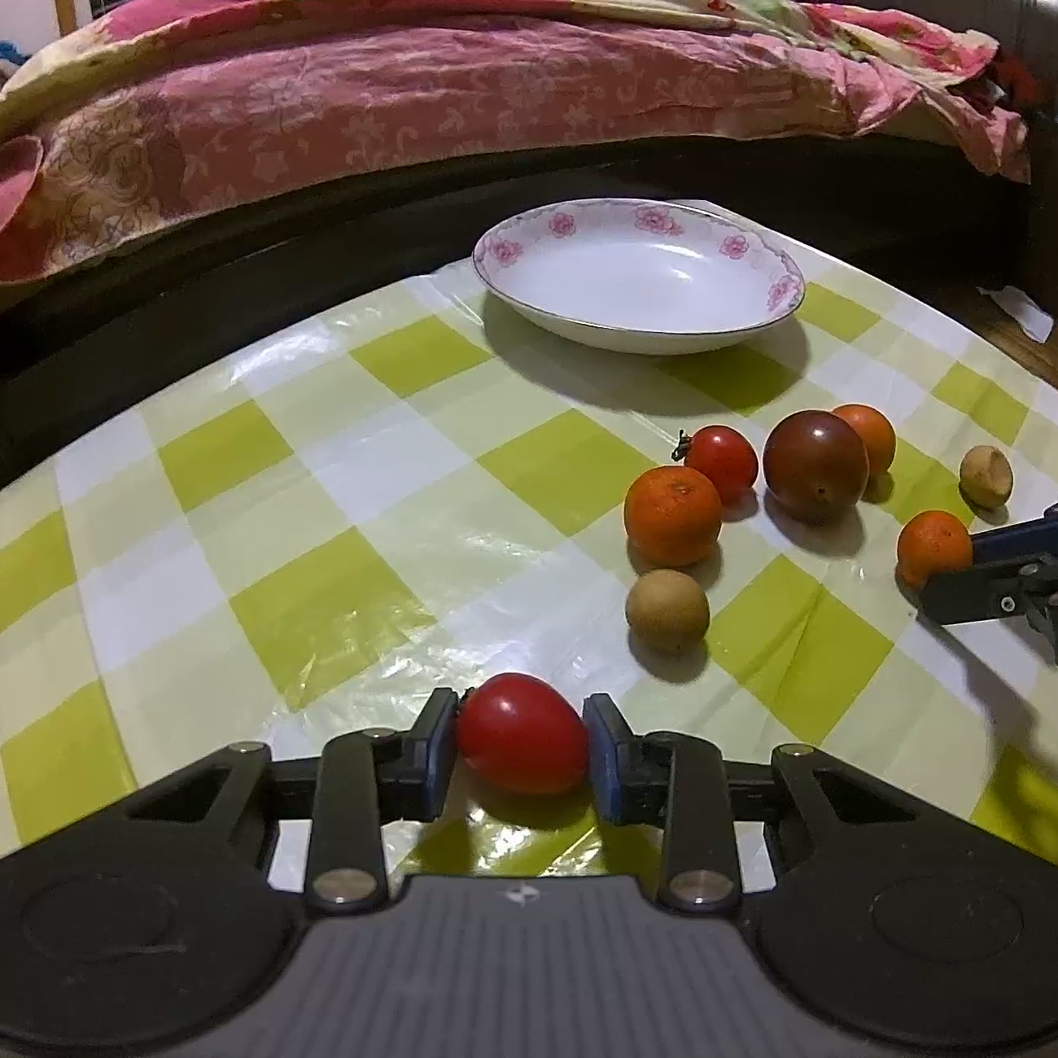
> So how far is the orange at (672,504) from the white floral plate at (609,273)? No need to be exact.
The distance is about 0.21 m.
> Not the pixel distance, the real one: how far is the red tomato at (523,736) from the small tan round fruit at (668,611)? No need to be exact.
It's about 0.06 m.
> Is it the white floral plate at (609,273) or the small tan round fruit at (668,611) that's farther from the camera?
the white floral plate
